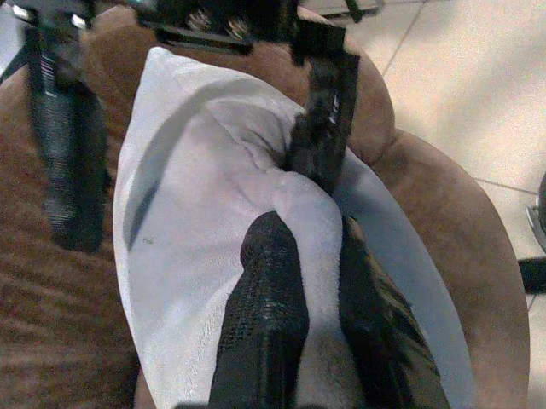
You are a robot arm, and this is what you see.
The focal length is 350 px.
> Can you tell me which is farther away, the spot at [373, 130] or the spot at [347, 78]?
The spot at [373, 130].
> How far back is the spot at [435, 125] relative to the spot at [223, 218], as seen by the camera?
794 mm.
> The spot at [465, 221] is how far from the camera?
429 mm.
